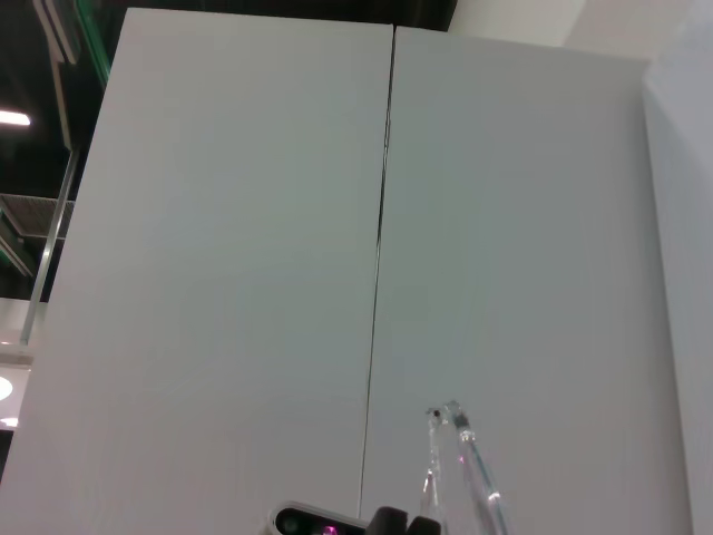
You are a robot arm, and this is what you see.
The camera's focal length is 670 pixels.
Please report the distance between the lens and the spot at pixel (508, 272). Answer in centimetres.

81.3 cm

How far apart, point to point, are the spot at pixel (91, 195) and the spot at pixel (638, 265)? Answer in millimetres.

668 mm

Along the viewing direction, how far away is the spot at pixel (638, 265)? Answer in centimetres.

82.7 cm

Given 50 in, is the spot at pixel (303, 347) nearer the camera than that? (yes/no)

Yes

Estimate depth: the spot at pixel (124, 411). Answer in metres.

0.739 m

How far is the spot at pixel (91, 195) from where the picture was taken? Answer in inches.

32.3 in

